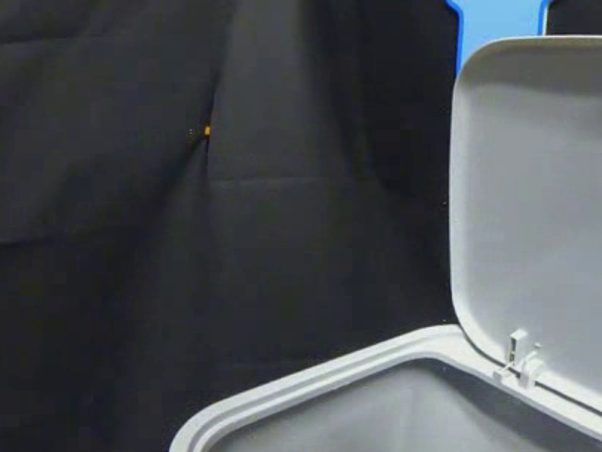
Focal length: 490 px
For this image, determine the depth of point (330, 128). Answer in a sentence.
In this image, the depth of point (330, 128) is roughly 0.569 metres.

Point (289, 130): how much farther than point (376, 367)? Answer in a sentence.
From the camera, point (289, 130) is more distant than point (376, 367) by 0.321 metres.

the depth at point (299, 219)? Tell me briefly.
Point (299, 219) has a depth from the camera of 0.592 metres.

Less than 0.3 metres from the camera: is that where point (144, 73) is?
no

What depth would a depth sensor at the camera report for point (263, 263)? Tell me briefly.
Judging by eye, point (263, 263) is 0.633 metres from the camera.

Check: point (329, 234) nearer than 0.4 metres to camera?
no

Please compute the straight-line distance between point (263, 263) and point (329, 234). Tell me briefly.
The distance from point (263, 263) to point (329, 234) is 0.112 metres.

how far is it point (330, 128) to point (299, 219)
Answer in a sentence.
A straight line from point (330, 128) to point (299, 219) would be 0.129 metres long.

